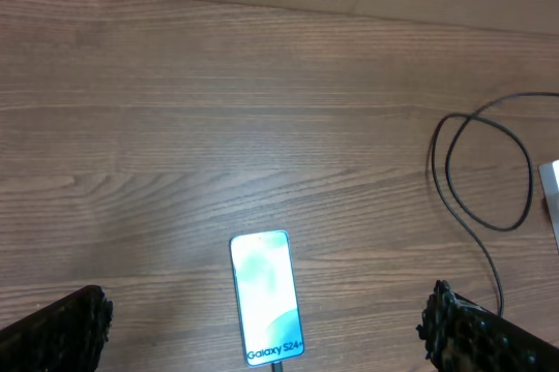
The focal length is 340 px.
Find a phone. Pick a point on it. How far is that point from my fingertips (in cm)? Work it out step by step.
Where the fingertips would meet: at (268, 305), depth ≈ 9.5 cm
Phone: at (269, 318), depth ≈ 41.4 cm
Ahead = object depth - fingertip depth = 41.4 - 9.5 = 31.9 cm
Right of the fingertips ≈ -0.2 cm
Down from the fingertips ≈ 12.9 cm
Total distance = √(ahead² + right² + down²) = √(31.9² + (-0.2)² + 12.9²) = 34.4 cm
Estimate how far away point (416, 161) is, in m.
0.521
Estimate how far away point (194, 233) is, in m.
0.421
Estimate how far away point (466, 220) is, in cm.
52.5
